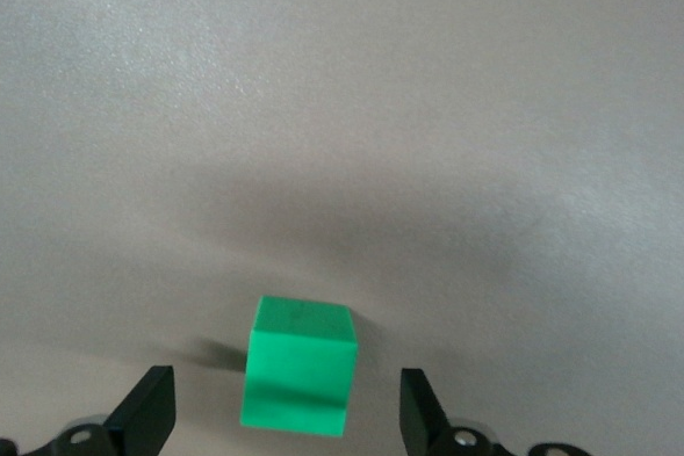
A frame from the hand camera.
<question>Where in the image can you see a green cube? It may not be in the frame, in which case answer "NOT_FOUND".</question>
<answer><299, 367></answer>
